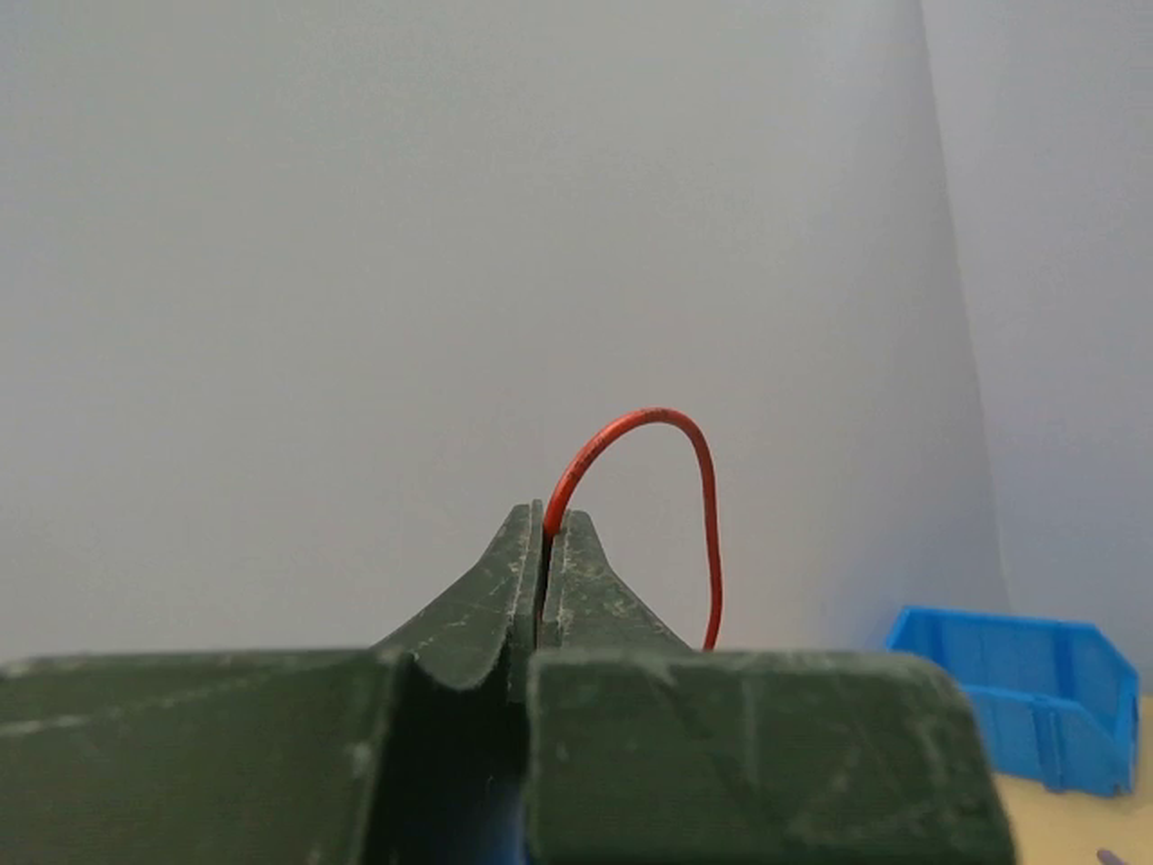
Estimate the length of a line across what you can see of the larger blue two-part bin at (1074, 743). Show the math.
True size ≈ 17.4 cm
Edge pixels: (1004, 772), (1020, 618)
Apparent size = √((1020 − 1004)² + (772 − 618)²) = 155 px
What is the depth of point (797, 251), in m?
0.786
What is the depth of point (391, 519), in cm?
66.6
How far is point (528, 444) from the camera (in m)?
0.704
